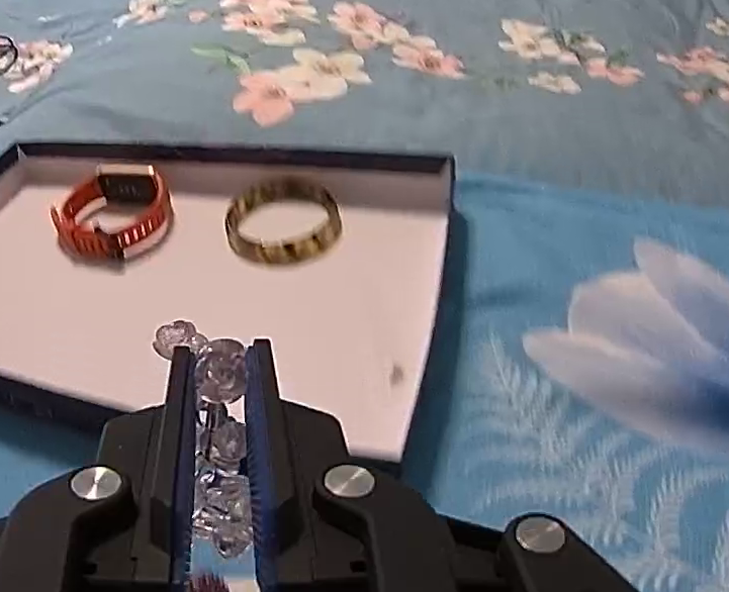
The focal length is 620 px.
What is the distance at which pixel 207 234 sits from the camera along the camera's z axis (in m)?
0.334

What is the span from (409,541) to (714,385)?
226 millimetres

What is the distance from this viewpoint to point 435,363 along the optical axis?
266 millimetres

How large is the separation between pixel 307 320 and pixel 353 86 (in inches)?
14.56

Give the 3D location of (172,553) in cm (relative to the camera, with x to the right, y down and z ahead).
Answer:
(-2.2, 3.3, 7.1)

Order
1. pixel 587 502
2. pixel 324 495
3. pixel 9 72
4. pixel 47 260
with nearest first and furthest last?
pixel 324 495 < pixel 587 502 < pixel 47 260 < pixel 9 72

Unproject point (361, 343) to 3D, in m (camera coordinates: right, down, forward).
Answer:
(-0.001, 0.021, 0.275)

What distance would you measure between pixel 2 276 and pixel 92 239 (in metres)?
0.063

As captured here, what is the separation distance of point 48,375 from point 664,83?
68.8 cm

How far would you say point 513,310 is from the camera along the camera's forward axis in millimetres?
284

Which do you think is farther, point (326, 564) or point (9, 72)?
point (9, 72)

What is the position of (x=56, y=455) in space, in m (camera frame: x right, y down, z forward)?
(-0.125, 0.071, 0.232)

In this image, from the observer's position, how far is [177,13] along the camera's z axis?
28.72 inches

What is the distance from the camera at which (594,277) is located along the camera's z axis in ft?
0.965

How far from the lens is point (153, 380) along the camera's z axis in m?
0.262

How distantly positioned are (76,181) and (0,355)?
0.152m

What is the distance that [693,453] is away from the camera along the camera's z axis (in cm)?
22.1

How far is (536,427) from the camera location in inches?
9.39

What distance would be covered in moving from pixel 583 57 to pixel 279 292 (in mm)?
604

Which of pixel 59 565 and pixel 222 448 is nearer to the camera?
pixel 59 565

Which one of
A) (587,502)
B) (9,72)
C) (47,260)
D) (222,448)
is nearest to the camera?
(222,448)

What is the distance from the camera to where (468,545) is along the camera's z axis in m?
0.079

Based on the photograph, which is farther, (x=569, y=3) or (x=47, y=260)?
(x=569, y=3)
